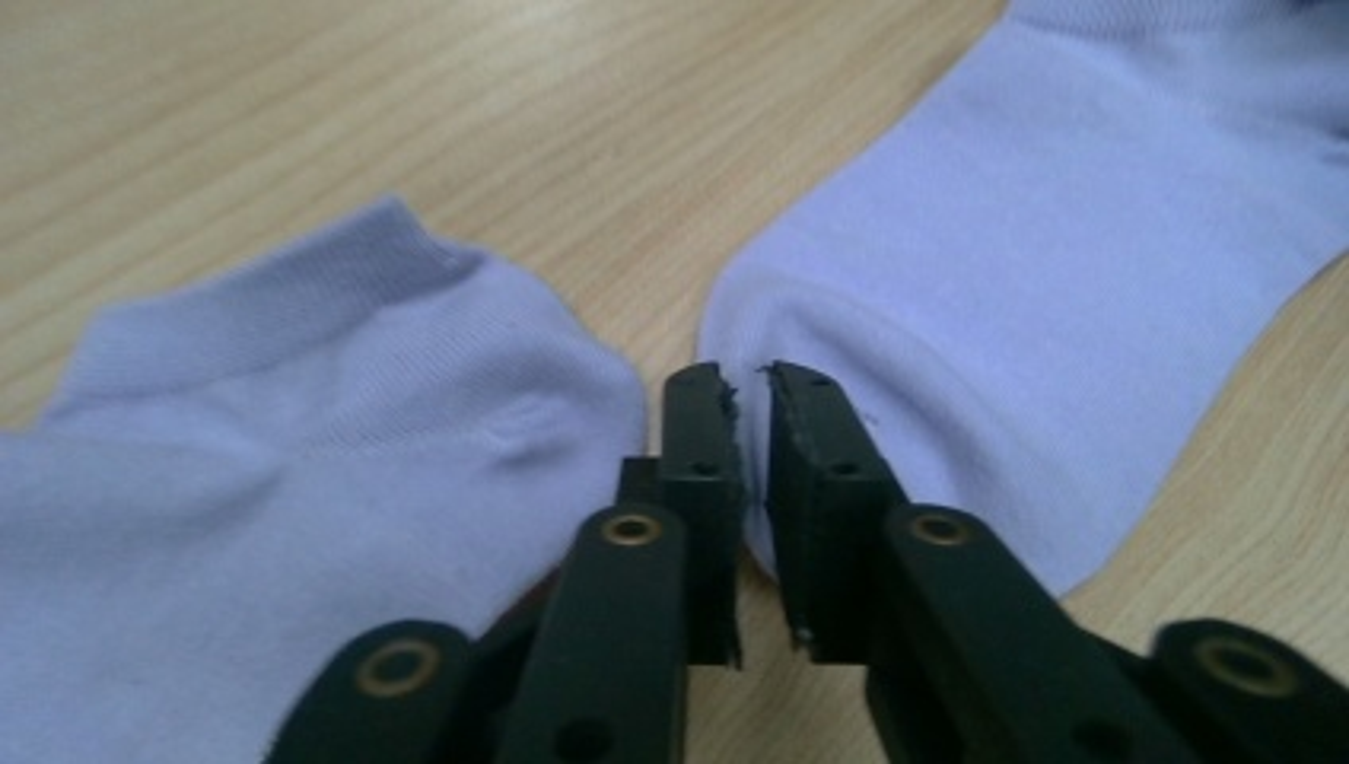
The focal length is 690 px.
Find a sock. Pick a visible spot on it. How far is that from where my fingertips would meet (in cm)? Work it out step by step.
Where the fingertips would meet: at (733, 428), depth ≈ 11.4 cm
Sock: at (1032, 275), depth ≈ 12.3 cm
Ahead = object depth − fingertip depth = 12.3 − 11.4 = 0.9 cm
Right of the fingertips ≈ 5.4 cm
Down from the fingertips ≈ -2.7 cm
Straight-line distance = √(ahead² + right² + down²) = √(0.9² + 5.4² + (-2.7)²) = 6.1 cm
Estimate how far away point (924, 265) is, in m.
0.122
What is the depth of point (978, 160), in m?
0.139
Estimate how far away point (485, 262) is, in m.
0.128
